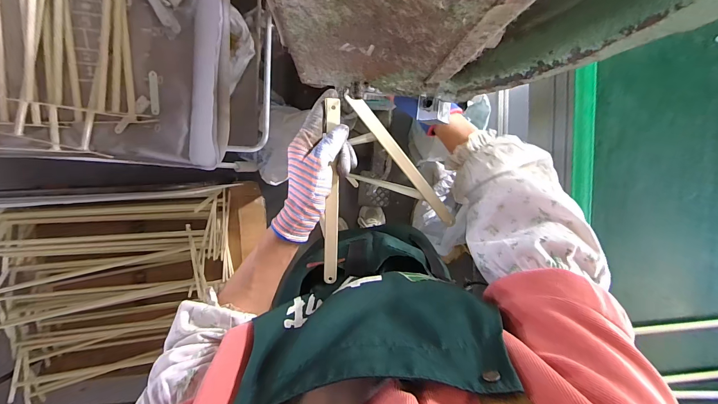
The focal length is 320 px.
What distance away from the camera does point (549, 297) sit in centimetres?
28.1

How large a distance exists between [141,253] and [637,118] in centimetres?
178.4

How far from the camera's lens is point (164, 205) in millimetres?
1404

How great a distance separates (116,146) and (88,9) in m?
0.293

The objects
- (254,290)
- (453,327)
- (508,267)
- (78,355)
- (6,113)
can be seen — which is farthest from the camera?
(78,355)

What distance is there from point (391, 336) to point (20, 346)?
1665 millimetres

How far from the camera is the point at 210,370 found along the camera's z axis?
30.0cm

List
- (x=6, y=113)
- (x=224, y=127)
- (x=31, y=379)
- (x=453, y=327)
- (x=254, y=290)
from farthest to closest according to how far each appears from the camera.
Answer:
(x=31, y=379)
(x=6, y=113)
(x=224, y=127)
(x=254, y=290)
(x=453, y=327)

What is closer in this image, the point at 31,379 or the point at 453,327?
the point at 453,327

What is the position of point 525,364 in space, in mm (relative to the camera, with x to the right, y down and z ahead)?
(122, 119, 237)

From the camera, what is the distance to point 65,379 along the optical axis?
137.1cm

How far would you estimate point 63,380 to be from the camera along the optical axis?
136.4cm

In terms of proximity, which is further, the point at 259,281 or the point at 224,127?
the point at 224,127

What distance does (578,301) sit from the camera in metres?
0.267

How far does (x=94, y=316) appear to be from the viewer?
4.587 feet

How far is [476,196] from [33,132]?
2.971 feet

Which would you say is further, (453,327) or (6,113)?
(6,113)

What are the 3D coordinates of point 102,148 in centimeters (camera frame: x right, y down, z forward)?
(-57.3, -11.9, 72.3)

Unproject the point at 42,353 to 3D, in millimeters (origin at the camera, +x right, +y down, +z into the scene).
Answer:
(-1255, 600, 1282)

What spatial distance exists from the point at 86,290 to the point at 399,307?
1.598m

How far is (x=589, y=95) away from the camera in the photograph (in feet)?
2.212

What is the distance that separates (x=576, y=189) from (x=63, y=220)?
1761 mm

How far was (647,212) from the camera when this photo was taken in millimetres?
796
